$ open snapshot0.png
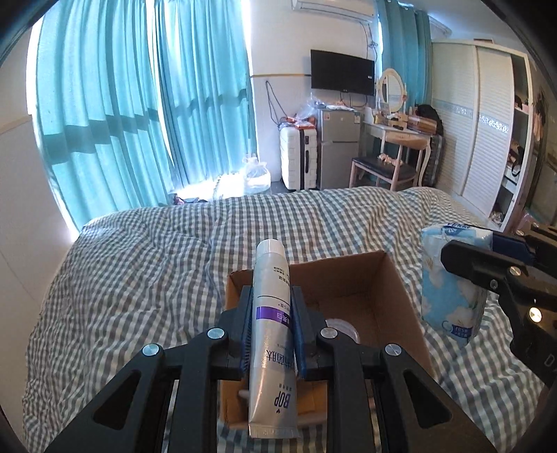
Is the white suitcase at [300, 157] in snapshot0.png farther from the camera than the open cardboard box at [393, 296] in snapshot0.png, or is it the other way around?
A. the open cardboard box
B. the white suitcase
B.
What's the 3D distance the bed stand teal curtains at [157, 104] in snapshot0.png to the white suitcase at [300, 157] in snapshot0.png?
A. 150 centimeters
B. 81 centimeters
A.
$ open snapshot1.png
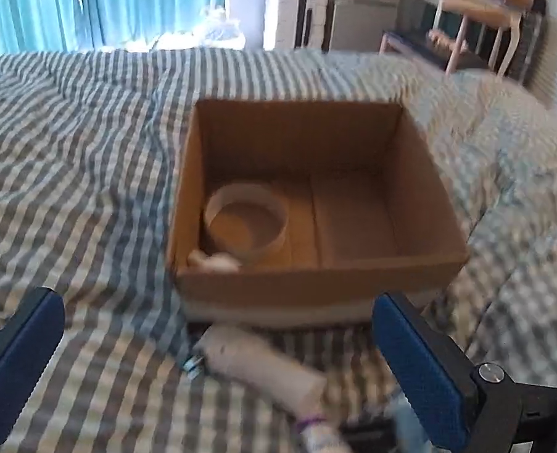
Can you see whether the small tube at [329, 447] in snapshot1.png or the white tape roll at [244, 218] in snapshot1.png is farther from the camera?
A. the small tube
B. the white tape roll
B.
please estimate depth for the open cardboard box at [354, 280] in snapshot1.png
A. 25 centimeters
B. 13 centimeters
A.
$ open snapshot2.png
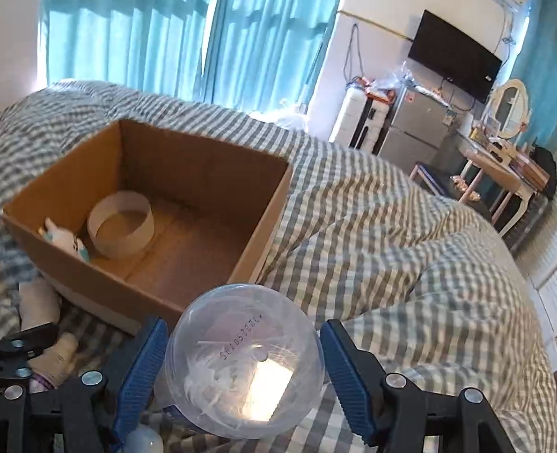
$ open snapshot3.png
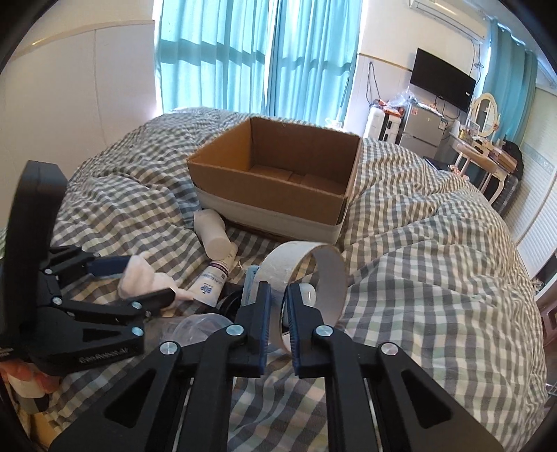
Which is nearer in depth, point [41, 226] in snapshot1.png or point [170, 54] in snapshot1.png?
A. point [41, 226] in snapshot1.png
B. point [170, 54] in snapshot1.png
A.
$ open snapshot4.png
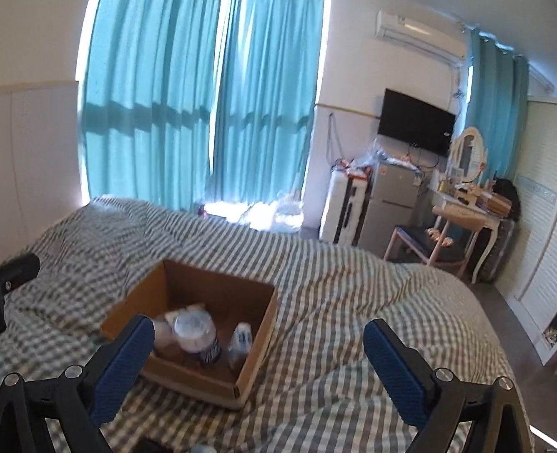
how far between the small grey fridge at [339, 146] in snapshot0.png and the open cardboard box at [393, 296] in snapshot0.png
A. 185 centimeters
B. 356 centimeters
A.
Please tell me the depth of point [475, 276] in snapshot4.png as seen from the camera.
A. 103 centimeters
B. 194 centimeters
B.
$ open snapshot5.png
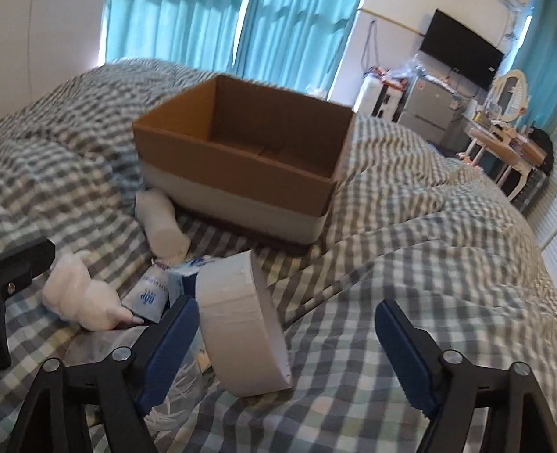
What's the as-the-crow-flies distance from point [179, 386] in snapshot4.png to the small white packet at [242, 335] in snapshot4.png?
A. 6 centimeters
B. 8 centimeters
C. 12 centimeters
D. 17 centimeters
C.
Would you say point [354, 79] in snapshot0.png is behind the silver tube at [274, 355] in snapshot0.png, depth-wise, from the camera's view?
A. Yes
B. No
A.
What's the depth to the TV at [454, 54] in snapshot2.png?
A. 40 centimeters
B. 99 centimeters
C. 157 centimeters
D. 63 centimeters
C.
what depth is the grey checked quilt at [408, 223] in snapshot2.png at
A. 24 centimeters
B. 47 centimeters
B.
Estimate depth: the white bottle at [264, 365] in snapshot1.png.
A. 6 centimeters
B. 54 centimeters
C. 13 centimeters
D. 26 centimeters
D.
